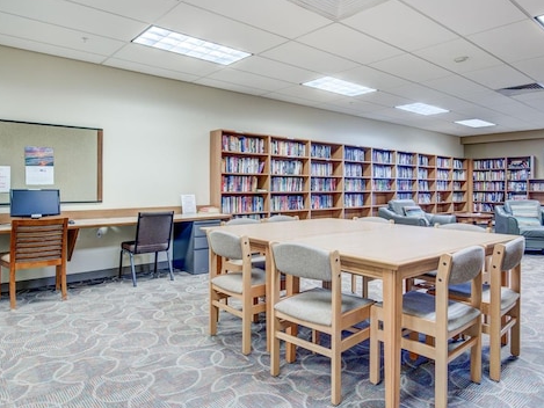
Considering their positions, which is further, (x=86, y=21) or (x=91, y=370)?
(x=86, y=21)

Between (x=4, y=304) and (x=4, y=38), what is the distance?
2.64m

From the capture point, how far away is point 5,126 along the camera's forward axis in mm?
4201

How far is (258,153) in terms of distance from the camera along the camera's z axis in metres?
5.99

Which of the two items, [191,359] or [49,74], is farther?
[49,74]

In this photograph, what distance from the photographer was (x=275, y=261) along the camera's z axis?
232cm

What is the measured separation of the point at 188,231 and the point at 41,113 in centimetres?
219

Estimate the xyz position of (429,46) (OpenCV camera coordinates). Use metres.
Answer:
(1.65, -1.65, 3.88)

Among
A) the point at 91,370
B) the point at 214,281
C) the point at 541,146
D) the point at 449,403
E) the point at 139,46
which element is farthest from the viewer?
the point at 541,146

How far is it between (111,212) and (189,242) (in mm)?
1032

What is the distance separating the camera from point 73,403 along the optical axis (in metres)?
2.14

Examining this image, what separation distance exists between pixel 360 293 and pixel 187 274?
7.50 feet

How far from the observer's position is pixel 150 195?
524 centimetres

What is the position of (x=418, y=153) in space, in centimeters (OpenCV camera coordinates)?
(354, -122, 910)

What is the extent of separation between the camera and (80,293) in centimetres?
425

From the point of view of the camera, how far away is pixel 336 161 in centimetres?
727

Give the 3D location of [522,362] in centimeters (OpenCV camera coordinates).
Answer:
(166, 105, 252)

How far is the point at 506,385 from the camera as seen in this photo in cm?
223

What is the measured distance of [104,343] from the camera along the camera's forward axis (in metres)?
2.93

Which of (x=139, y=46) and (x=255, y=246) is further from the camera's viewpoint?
(x=139, y=46)

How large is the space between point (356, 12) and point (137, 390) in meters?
3.19

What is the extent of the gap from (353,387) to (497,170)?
32.9 feet

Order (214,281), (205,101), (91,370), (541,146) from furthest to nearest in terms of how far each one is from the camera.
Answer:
1. (541,146)
2. (205,101)
3. (214,281)
4. (91,370)
